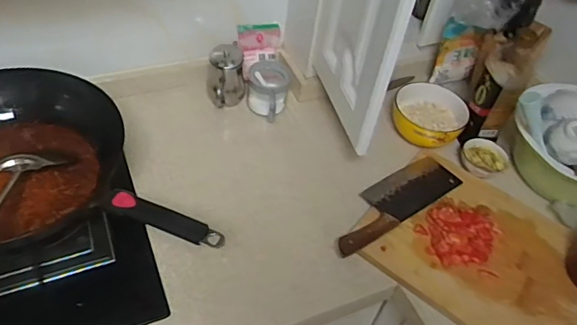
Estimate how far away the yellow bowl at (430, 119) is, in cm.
106.9
